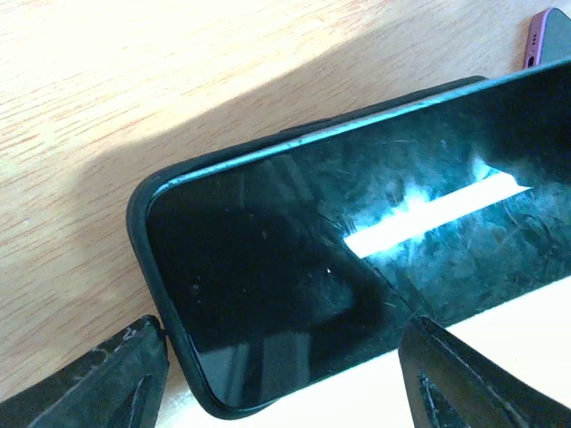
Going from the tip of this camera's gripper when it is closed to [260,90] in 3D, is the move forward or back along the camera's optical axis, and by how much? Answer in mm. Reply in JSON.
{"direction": "forward", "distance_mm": 22}

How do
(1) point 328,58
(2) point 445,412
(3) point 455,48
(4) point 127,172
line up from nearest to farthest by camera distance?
(2) point 445,412
(4) point 127,172
(1) point 328,58
(3) point 455,48

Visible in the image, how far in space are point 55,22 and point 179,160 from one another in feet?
0.152

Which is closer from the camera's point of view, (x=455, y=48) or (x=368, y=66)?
(x=368, y=66)

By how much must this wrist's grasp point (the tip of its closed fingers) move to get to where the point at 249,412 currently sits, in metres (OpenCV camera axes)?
(-0.010, 0.025, 0.006)

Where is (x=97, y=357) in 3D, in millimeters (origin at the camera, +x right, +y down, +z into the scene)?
(-36, 28, 67)

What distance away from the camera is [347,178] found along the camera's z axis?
0.098m

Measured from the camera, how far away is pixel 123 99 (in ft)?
0.321

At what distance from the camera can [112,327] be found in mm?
96

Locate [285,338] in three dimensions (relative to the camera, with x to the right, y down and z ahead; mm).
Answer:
(1, 37, 100)

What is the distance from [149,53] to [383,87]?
0.090 meters

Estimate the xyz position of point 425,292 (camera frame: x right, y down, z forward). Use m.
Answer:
(0.044, 0.025, 0.108)

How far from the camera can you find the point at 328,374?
10.5 centimetres

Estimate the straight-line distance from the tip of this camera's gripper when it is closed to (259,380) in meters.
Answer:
0.017

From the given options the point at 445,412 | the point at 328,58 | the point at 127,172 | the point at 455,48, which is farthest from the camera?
the point at 455,48

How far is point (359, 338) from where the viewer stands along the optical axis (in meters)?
0.106

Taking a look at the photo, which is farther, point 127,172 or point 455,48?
point 455,48

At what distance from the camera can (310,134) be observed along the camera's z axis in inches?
3.80

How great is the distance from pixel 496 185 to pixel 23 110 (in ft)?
0.444

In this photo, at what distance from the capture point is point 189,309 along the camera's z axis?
3.64 inches

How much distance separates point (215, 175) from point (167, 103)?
31 millimetres

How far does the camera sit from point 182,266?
0.298ft

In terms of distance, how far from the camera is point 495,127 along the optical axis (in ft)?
0.348

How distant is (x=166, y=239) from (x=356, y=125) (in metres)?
0.060

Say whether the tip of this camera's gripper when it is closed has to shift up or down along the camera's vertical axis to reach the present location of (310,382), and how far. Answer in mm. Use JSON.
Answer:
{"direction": "down", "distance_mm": 18}

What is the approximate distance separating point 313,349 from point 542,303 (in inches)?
6.48

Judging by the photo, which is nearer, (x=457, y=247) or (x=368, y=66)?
(x=457, y=247)
